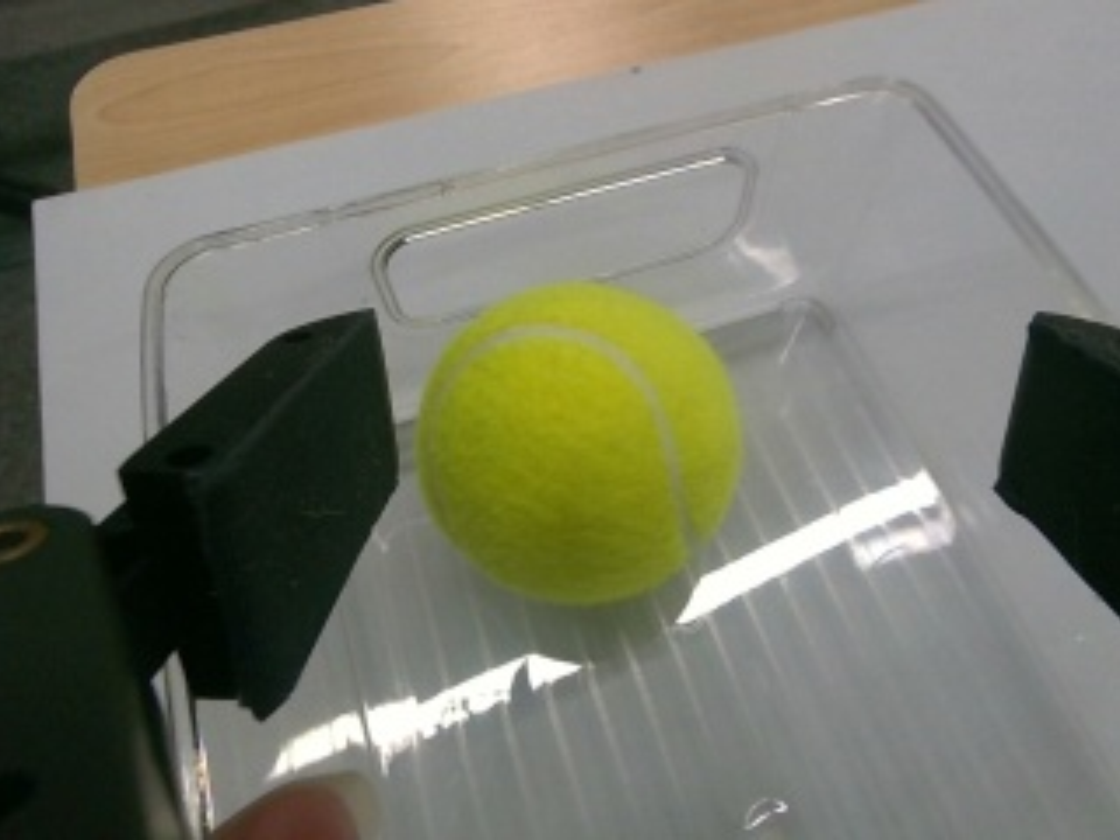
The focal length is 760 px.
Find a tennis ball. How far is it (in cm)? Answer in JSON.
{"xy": [579, 442], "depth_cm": 14.0}
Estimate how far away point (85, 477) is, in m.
0.20
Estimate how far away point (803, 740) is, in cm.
17.0
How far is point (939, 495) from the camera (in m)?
0.20
